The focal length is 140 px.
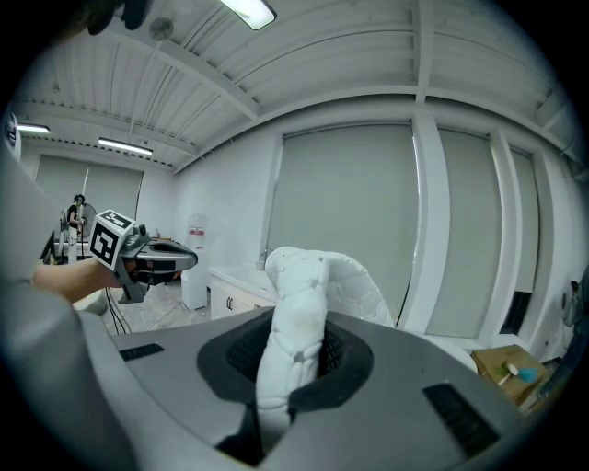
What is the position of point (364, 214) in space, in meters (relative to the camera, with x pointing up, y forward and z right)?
(0.199, 1.194, 0.659)

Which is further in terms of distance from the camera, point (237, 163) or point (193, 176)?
point (193, 176)

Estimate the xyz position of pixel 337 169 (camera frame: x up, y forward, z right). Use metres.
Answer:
(0.683, 1.313, 0.449)

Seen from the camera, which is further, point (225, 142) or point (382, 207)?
point (225, 142)

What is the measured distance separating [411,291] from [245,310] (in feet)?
4.591

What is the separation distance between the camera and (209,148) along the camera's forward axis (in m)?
2.076

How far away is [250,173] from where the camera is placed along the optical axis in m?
1.673

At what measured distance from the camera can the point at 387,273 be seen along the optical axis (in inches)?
42.81

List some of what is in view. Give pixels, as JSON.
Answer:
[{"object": "quilted mat", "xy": [296, 322]}]

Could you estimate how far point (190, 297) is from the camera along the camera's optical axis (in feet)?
4.871

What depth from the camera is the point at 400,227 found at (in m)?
1.047

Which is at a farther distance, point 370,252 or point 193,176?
point 193,176

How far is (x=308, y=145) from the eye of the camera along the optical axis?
146.2 cm

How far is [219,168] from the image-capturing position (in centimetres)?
204.8

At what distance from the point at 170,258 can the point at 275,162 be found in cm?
167.5

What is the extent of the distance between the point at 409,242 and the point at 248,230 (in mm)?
1699

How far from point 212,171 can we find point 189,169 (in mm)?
1343

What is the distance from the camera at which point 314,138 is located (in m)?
1.430
